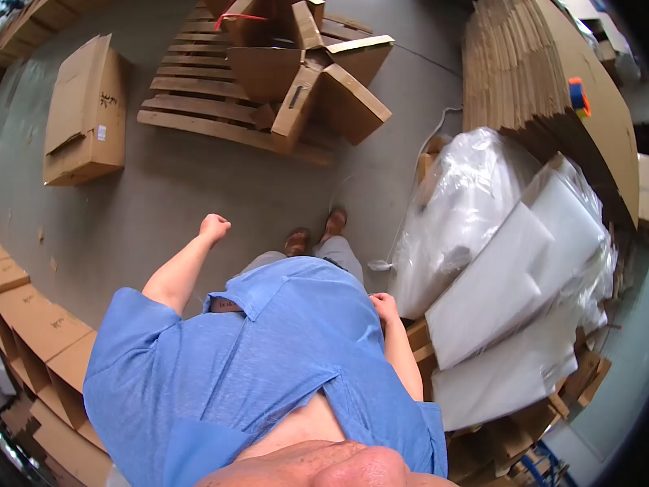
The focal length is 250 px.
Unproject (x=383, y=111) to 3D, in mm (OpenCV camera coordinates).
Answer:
(225, -478, 804)

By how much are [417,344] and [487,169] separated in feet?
2.80

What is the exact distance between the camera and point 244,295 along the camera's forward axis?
0.28 metres

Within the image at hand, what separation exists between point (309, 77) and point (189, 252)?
70.8 centimetres

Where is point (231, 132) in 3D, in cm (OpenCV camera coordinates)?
(-48.3, -59.3, 116.8)

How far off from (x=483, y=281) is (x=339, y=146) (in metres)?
1.01

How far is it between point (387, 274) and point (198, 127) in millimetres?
1415

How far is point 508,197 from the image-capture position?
2.666 feet

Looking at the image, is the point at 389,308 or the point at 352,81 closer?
the point at 389,308

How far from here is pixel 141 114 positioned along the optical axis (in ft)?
3.55

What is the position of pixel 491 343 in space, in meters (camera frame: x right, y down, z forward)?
(0.598, 0.351, 0.686)

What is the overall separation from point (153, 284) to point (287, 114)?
0.69m

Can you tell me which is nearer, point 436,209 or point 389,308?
point 389,308

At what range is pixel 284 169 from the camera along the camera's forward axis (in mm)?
1305

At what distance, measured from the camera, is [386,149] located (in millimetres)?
1360

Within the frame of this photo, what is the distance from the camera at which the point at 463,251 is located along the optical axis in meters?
0.93

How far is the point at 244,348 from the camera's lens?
0.22m

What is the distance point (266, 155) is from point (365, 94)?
2.135 ft

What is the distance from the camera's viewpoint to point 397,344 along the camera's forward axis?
0.56 metres

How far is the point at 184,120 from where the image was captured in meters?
1.10

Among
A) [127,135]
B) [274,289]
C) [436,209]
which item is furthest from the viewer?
[127,135]

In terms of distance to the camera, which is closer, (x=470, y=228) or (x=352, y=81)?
(x=352, y=81)

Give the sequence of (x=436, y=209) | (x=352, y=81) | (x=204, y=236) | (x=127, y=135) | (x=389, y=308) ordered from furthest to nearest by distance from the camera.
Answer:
(x=127, y=135) > (x=436, y=209) > (x=352, y=81) > (x=389, y=308) > (x=204, y=236)
